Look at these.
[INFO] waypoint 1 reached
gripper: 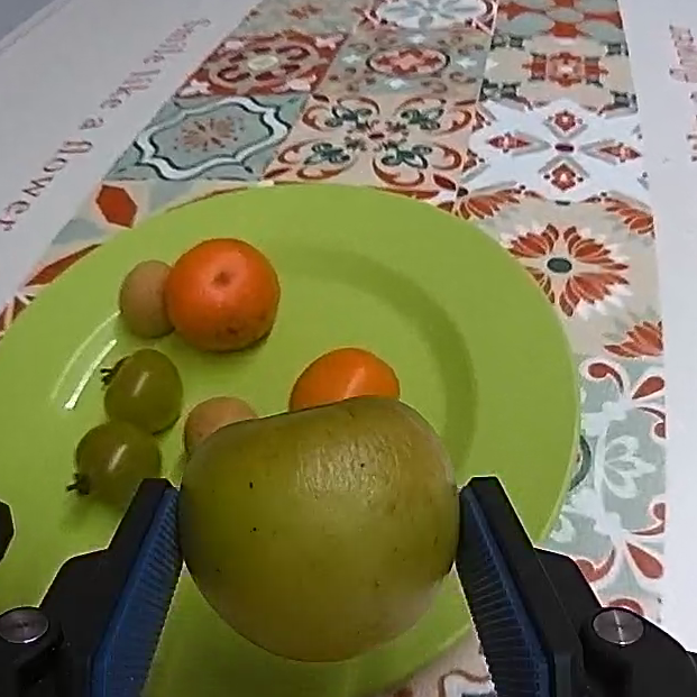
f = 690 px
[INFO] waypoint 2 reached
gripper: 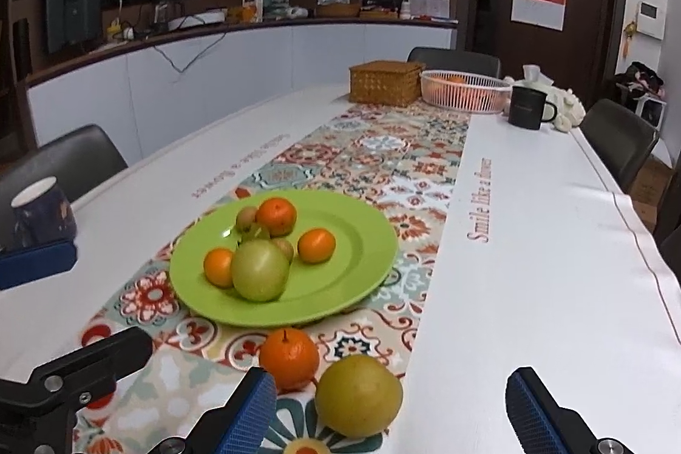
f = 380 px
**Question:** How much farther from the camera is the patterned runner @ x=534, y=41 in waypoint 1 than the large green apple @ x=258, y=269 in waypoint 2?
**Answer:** 14.6 cm

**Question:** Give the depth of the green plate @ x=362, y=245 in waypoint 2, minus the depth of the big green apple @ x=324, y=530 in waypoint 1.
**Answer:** 26.1 cm

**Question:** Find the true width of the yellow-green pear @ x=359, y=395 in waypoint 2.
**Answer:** 4.9 cm

